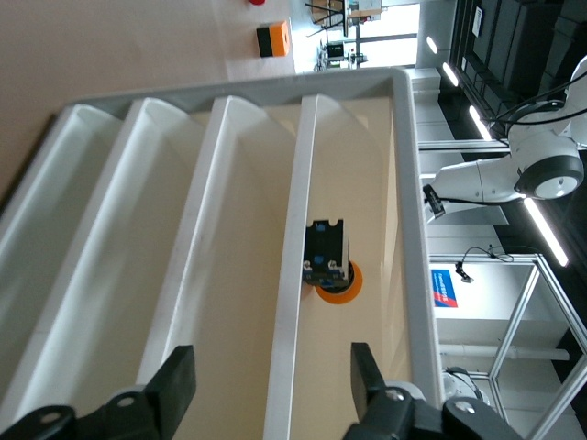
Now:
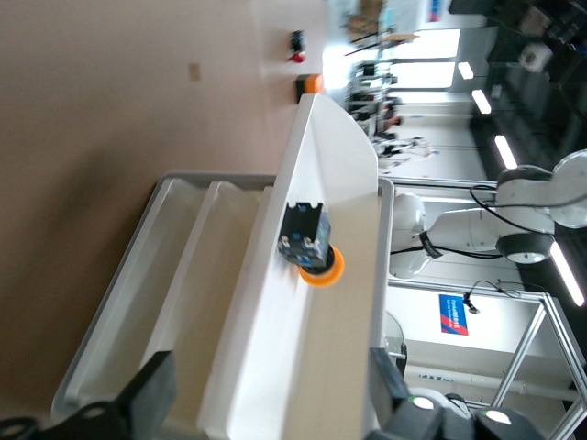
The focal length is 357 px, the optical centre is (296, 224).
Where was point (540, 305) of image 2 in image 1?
[534, 267]
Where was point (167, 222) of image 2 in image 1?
[75, 166]
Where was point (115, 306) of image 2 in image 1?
out of view
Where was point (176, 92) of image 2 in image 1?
out of view
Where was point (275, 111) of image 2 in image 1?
[235, 60]
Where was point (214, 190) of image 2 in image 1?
[139, 109]
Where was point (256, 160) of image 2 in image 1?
hidden
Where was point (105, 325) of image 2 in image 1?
out of view
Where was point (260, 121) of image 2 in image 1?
[216, 66]
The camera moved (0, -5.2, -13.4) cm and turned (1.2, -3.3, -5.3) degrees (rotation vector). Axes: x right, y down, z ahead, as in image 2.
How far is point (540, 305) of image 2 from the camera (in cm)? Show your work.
In image 1: (534, 267)
Lens distortion: small
Without the rotation = (534, 267) rotated by (-1.2, 3.3, 5.3) degrees = (560, 300)
Parallax in x = 560 - 540 = 20 px
Pixels from centre = 560 - 296 = 264 px
Depth = (focal length * move right - pixels from centre * move ahead) / parallax = (357 * 0 - 264 * (-13.4)) / 20 = (0 - (-3537.6)) / 20 = 3537.6 / 20 = 176.9 cm
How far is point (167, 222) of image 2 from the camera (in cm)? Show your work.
In image 1: (75, 166)
Lens distortion: small
Without the rotation = (75, 166) rotated by (-1.2, 3.3, 5.3) degrees = (109, 157)
Parallax in y = 157 - 222 = -65 px
Pixels from centre = 157 - 224 = -67 px
Depth = (focal length * move down - pixels from centre * move ahead) / parallax = (357 * (-5.2) - (-67) * (-13.4)) / (-65) = (-1856.4 - 897.8) / (-65) = -2754.2 / (-65) = 42.4 cm
